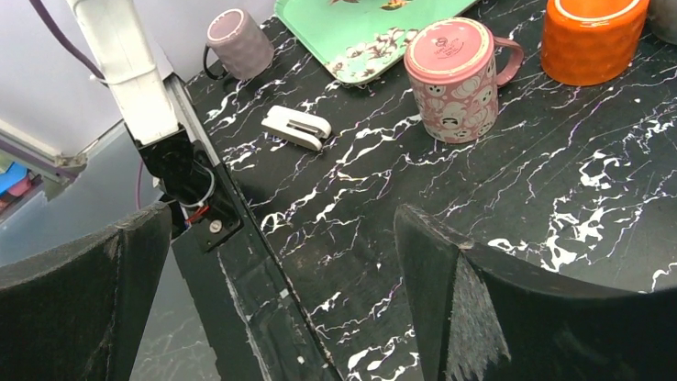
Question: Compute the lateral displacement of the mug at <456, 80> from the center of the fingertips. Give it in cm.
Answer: Something like 15.8 cm to the right.

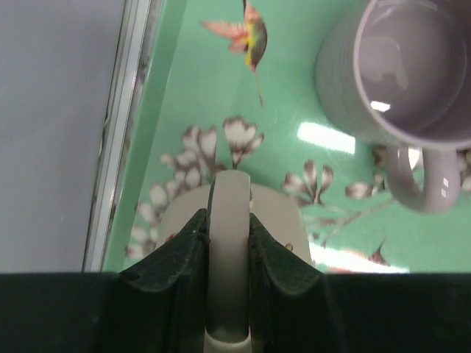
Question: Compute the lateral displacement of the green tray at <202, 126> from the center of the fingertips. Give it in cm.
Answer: Something like 2.1 cm to the left.

